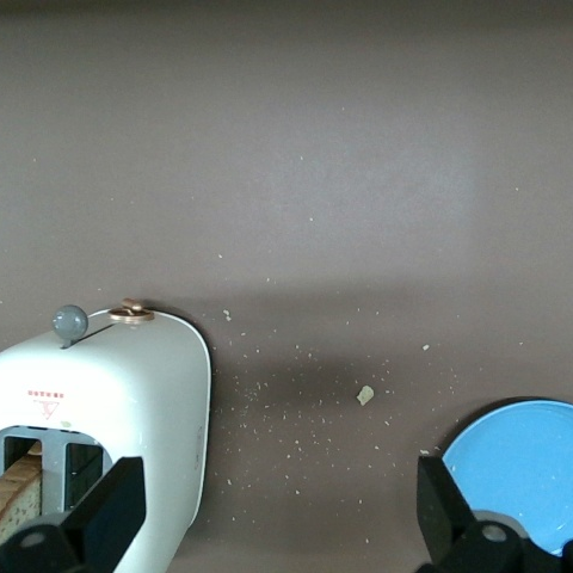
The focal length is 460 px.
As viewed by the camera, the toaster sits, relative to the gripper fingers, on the left.
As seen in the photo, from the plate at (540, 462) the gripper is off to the left.
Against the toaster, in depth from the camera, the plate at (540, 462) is farther.
